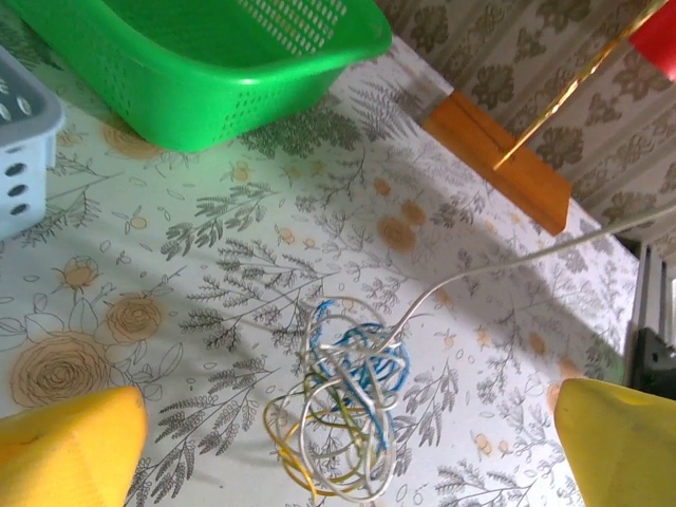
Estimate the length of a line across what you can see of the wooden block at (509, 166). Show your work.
Physical size ≈ 20.9 cm
Endpoints: (437, 106), (566, 214)
Size in pixels = √((566 - 437)² + (214 - 106)²) = 168 px
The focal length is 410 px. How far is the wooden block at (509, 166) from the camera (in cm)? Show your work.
Depth = focal length · physical size / size in pixels = 410 · 20.9 / 168 = 51.0 cm
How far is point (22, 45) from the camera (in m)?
0.291
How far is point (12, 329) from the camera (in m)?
0.195
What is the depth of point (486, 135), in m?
0.529
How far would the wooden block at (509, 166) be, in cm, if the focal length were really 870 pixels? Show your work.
Depth = focal length · physical size / size in pixels = 870 · 20.9 / 168 = 108.2 cm
